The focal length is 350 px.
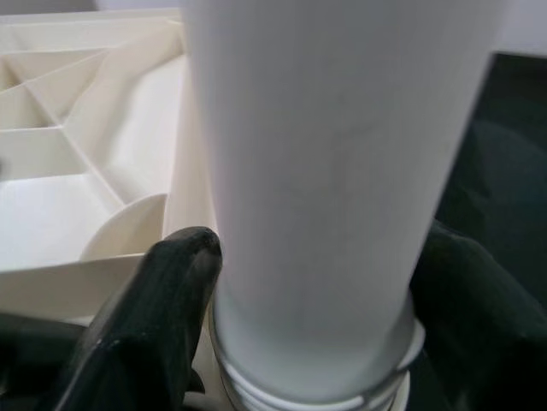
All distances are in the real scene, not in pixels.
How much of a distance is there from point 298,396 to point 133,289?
1.52 inches

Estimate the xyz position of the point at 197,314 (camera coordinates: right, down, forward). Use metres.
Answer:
(-0.015, 0.022, 0.068)

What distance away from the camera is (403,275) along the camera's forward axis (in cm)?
6.5

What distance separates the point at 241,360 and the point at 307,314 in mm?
22

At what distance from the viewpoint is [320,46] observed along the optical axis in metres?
0.042

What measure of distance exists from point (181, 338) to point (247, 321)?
0.043 feet

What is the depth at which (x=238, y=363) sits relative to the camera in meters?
0.074

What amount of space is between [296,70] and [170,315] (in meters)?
0.046

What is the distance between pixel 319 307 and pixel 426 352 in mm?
30

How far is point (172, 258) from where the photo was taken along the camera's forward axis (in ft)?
0.229

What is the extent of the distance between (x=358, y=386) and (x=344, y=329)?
15 mm

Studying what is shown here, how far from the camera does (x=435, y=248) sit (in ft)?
0.226

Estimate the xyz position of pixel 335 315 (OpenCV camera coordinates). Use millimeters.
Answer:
(11, 20, 61)

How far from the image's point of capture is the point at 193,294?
0.067 metres

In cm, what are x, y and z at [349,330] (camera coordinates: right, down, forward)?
(1.4, 2.4, 6.3)

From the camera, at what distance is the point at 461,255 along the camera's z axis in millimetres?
67

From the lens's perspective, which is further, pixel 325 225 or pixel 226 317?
pixel 226 317

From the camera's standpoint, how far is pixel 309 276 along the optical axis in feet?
0.187

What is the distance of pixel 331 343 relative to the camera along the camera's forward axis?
2.53 inches

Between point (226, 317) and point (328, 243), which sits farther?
point (226, 317)
